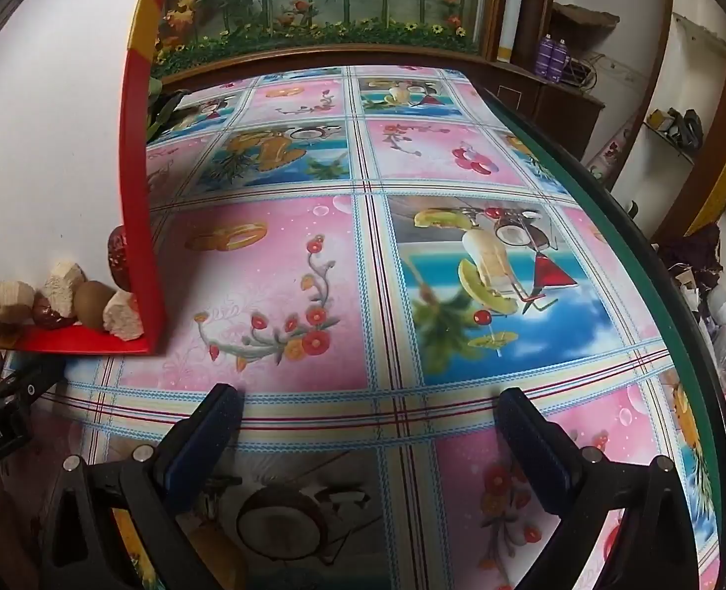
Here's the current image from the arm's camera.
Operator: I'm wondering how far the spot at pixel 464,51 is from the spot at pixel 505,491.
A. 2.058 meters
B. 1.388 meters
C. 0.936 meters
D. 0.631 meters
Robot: B. 1.388 meters
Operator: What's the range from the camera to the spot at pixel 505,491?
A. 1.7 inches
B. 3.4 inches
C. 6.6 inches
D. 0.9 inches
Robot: B. 3.4 inches
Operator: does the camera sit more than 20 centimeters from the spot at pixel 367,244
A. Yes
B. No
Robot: B. No
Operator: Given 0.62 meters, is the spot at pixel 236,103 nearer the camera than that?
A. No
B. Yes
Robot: B. Yes
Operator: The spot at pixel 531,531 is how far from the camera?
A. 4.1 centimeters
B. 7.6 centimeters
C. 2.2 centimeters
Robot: B. 7.6 centimeters
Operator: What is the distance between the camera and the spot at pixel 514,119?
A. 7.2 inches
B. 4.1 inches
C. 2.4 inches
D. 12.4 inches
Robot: D. 12.4 inches
